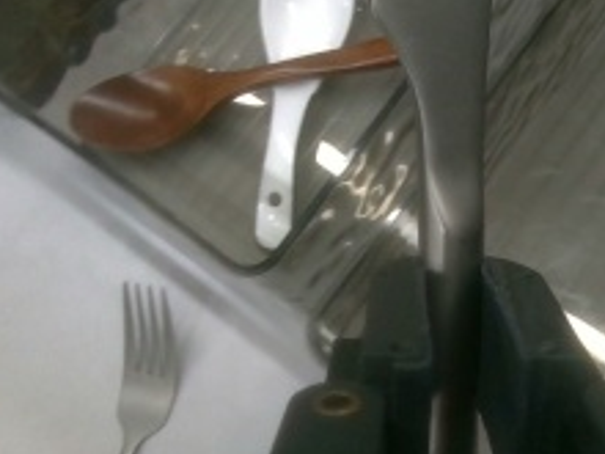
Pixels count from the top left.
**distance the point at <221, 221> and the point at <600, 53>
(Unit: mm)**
181

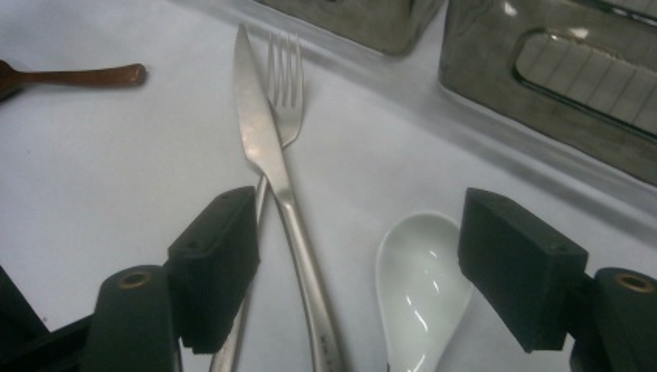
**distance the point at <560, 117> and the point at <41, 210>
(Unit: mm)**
308

